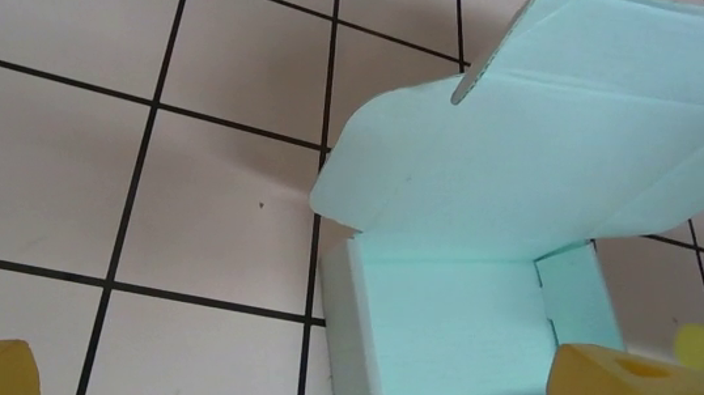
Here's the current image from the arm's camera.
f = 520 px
fingers to the paper box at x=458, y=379 how far

~219 mm

